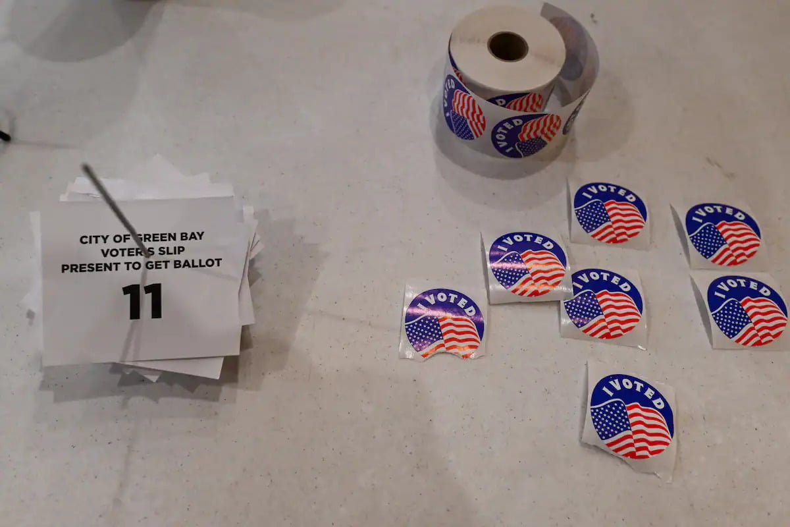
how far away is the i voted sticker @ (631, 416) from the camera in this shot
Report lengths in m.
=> about 0.467 m
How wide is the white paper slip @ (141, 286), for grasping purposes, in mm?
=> about 120 mm
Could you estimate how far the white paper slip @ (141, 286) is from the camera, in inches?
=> about 17.3 in
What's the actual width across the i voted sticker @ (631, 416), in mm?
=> about 47 mm
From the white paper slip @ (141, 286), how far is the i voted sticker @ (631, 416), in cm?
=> about 31.0 cm
